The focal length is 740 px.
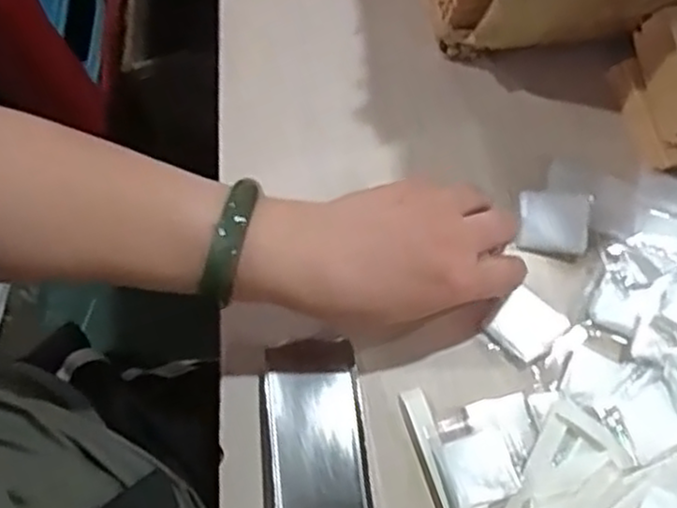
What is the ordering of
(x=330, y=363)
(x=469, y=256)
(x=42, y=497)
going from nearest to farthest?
(x=42, y=497), (x=469, y=256), (x=330, y=363)

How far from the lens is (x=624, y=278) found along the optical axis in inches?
17.75

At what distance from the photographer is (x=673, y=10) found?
1.464ft

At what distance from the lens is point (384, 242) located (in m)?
0.386

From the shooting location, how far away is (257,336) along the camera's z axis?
17.57 inches

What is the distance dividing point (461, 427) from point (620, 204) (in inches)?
6.74

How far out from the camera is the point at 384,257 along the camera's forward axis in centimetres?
38.5

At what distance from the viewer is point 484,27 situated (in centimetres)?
44.3

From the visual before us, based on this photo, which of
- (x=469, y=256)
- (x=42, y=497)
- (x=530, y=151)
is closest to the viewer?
(x=42, y=497)

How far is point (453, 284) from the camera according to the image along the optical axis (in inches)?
15.60

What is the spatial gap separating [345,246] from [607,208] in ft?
0.604

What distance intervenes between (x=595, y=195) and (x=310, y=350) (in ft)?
0.675

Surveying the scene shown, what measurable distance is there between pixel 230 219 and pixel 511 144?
213 mm

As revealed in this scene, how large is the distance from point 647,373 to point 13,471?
34.8 cm

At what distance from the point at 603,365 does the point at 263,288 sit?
212mm

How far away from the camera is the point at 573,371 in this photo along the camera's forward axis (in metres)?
0.439

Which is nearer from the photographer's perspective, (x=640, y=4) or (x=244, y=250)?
(x=244, y=250)

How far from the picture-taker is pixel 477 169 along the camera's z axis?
1.607ft

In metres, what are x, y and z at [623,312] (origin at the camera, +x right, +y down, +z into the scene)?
(0.174, 0.036, 0.448)

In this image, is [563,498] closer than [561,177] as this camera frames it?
Yes

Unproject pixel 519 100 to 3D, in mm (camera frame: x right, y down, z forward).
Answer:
(122, -103, 497)

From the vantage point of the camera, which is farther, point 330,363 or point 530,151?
point 530,151

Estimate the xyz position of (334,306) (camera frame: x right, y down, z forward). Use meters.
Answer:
(-0.002, 0.028, 0.390)
